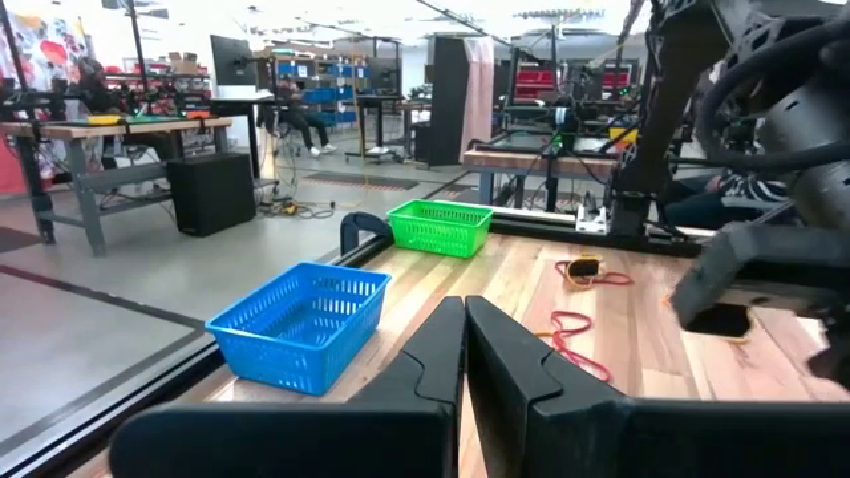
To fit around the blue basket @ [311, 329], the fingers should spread seventeen centimetres.
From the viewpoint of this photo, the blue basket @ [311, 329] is forty-six centimetres away.
